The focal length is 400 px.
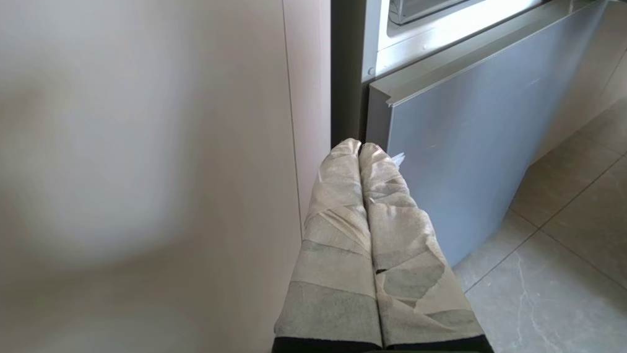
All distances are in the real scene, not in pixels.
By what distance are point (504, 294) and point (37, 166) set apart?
120.2 cm

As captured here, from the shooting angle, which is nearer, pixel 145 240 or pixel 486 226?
pixel 145 240

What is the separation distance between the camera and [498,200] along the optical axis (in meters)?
1.081

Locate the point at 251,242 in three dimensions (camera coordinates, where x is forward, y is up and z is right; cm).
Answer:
(64.3, -10.4, -9.8)

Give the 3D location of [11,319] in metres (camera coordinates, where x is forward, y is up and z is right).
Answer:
(0.451, -0.159, -0.334)

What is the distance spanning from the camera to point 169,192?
1.583 ft

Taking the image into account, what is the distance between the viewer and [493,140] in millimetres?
808

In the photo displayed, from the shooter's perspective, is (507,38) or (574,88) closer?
(507,38)

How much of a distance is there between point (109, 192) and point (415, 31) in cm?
44.7

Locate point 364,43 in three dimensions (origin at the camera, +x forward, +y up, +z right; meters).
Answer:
(0.518, 0.172, 0.066)

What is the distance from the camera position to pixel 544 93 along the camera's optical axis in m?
0.842

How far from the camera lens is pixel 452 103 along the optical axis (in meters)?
0.613

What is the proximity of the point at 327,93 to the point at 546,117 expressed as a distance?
65.7cm

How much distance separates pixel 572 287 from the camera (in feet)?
3.888

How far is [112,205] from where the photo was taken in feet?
1.458

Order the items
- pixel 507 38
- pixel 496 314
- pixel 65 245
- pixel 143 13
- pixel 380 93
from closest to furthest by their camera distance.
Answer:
1. pixel 143 13
2. pixel 65 245
3. pixel 380 93
4. pixel 507 38
5. pixel 496 314

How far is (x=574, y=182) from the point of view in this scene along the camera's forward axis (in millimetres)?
1467

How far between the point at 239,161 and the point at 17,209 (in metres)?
0.236

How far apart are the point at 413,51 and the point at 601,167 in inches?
53.08

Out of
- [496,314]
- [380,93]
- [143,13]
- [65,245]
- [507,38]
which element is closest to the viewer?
[143,13]

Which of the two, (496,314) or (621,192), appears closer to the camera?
(496,314)

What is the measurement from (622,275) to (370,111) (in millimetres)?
1145

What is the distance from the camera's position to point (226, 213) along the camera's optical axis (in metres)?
0.566
